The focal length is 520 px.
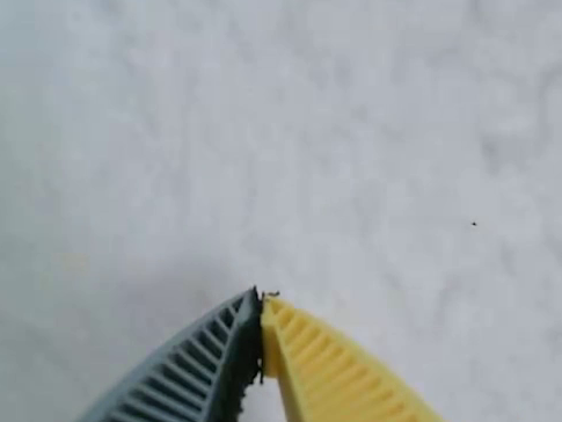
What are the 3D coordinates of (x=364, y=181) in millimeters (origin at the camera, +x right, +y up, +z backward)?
(24, 8, -149)

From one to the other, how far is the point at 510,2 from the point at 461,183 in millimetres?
57

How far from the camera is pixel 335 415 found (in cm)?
9.2

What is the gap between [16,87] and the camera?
166 mm

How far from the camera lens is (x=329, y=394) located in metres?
0.10

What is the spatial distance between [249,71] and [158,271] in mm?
66

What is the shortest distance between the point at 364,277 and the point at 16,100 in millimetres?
119

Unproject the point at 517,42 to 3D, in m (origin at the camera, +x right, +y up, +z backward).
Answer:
(0.069, 0.049, -0.153)

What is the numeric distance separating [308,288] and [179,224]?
4.2 centimetres

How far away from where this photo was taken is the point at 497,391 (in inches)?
5.29

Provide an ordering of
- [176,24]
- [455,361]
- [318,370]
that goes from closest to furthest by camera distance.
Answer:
[318,370] → [455,361] → [176,24]

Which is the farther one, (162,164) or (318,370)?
(162,164)

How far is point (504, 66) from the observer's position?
0.15 m

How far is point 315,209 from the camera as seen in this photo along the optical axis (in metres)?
0.15

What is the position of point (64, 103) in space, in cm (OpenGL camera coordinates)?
(-6.6, 3.3, -16.3)

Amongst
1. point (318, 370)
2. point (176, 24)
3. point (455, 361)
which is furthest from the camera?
point (176, 24)

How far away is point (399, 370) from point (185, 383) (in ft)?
0.21

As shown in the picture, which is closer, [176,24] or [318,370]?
[318,370]

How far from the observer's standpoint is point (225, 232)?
150 mm

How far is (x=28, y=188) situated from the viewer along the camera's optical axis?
0.520 ft

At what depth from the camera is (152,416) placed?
0.09 m

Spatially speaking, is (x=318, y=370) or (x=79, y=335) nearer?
(x=318, y=370)

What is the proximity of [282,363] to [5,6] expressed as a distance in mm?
146
